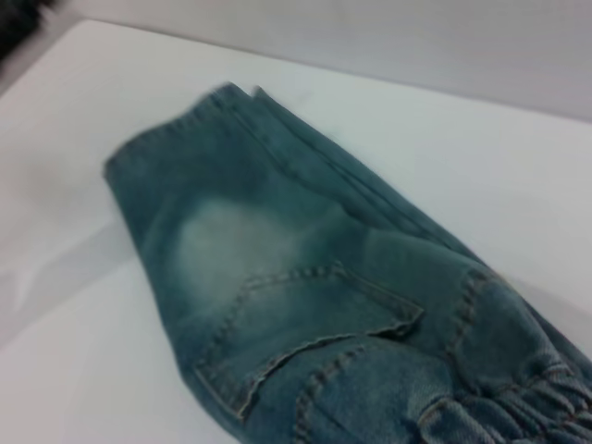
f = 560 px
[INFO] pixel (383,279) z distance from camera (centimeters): 40
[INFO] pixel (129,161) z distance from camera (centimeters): 60
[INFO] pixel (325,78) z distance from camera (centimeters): 56
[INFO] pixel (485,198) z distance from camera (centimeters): 41
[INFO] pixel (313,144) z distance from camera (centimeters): 50
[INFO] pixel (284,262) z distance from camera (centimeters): 45
